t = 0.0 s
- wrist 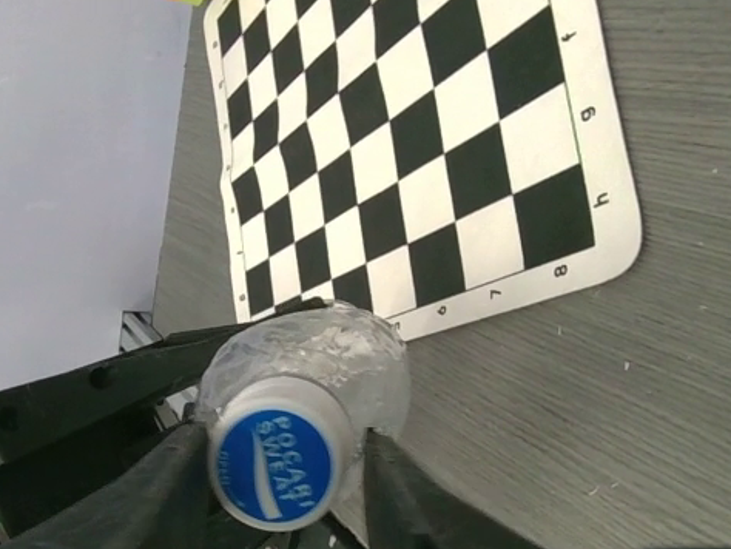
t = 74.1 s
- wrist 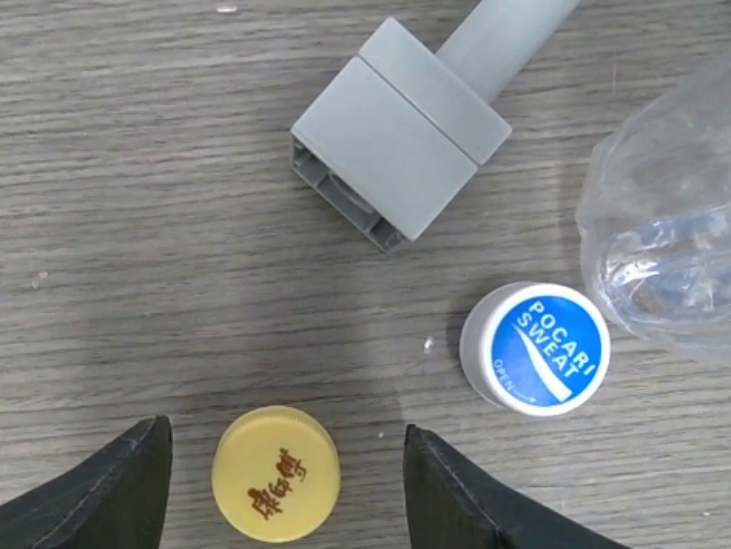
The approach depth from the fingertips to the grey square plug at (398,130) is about 3.1 cm.
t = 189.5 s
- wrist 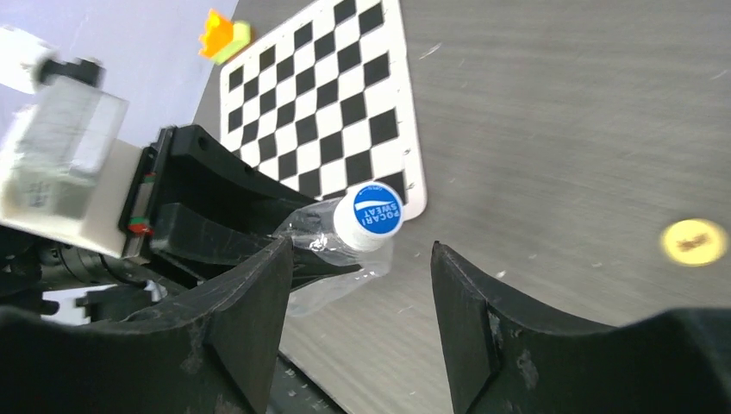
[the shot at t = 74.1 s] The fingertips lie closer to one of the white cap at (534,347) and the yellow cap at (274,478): the yellow cap.
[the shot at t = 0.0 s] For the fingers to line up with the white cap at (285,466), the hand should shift 0.1 cm to the right.
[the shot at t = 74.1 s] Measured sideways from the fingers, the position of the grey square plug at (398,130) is 2.2 cm to the right.
